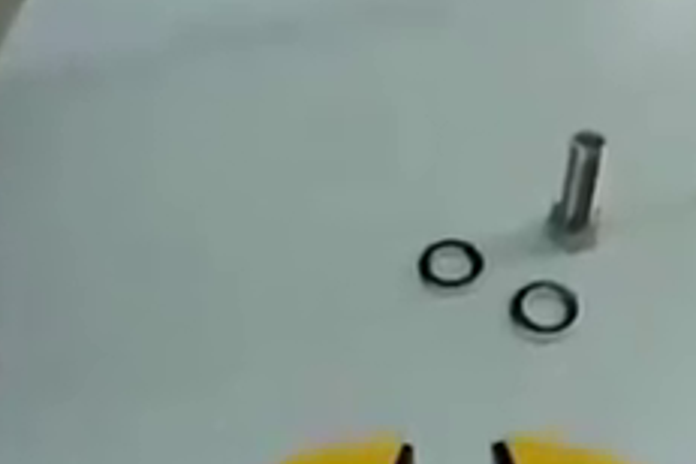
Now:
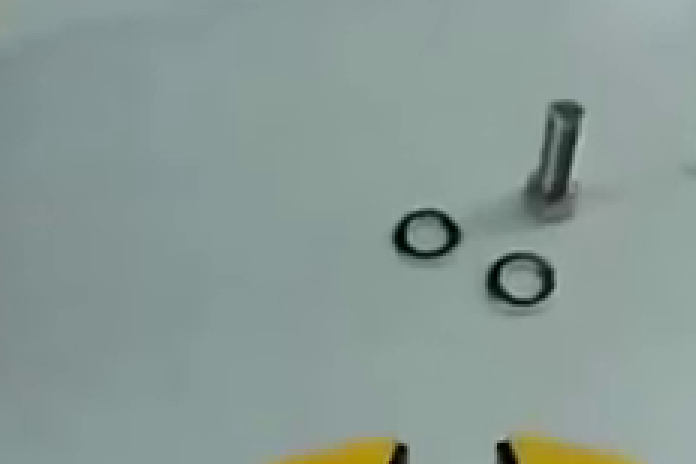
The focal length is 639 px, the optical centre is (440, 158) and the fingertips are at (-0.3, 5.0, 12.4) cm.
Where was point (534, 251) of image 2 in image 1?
[556, 280]
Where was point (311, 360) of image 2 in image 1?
[334, 385]
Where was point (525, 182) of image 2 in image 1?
[548, 211]
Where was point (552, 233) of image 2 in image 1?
[575, 261]
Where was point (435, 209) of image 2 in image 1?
[458, 239]
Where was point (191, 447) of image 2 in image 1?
out of view
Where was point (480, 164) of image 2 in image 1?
[502, 194]
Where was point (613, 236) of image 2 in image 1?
[635, 264]
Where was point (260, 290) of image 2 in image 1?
[283, 318]
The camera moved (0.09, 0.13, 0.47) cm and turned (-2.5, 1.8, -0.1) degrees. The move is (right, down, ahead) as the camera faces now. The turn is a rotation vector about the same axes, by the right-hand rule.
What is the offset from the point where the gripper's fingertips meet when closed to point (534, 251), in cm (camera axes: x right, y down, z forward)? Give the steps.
Same point in image 1: (556, 280)
Lens distortion: small
Corrected for the turn = (556, 280) rotated by (2.5, -1.8, 0.1) degrees = (534, 251)
Parallax in x = 534 - 534 = 0 px, too small to triangulate
Estimated depth: about 33.6 cm
Right of the camera = (x - centre x) * depth / focal length = (534 - 440) * 33.6 / 639 = 4.9 cm
Down from the camera = (y - centre y) * depth / focal length = (251 - 158) * 33.6 / 639 = 4.9 cm
From the fingertips = (right, down, depth) - fingertips = (4.9, 4.9, 33.6) - (-0.3, 5.0, 12.4) = (5.2, -0.1, 21.2) cm
Between the fingers? no
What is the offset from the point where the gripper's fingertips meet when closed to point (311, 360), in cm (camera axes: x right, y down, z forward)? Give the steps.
Same point in image 1: (334, 385)
Lens distortion: small
Corrected for the turn = (334, 385) rotated by (2.5, -1.8, 0.1) degrees = (315, 355)
Parallax in y = 355 - 360 = -5 px, too small to triangulate
Estimated depth: about 29.0 cm
Right of the camera: about -6.1 cm
Down from the camera: about 9.6 cm
From the fingertips = (right, down, depth) - fingertips = (-6.1, 9.6, 29.0) - (-0.3, 5.0, 12.4) = (-5.8, 4.6, 16.6) cm
Between the fingers? no
